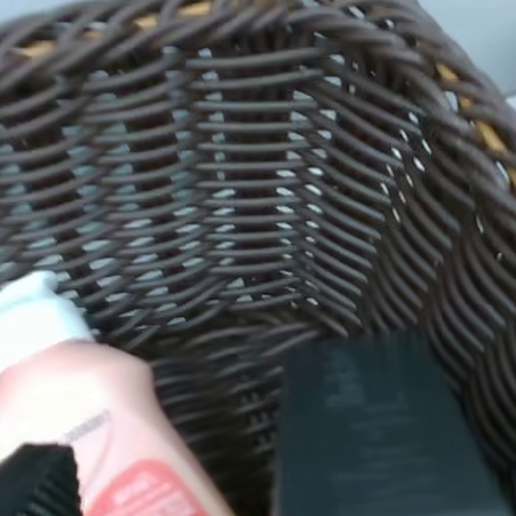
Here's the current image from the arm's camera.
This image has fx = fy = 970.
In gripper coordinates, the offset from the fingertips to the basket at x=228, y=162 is 3cm to the left, 0cm up and 12cm forward.
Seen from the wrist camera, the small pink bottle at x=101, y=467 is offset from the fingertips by 5cm to the left.
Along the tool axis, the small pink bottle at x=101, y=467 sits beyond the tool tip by 6cm.
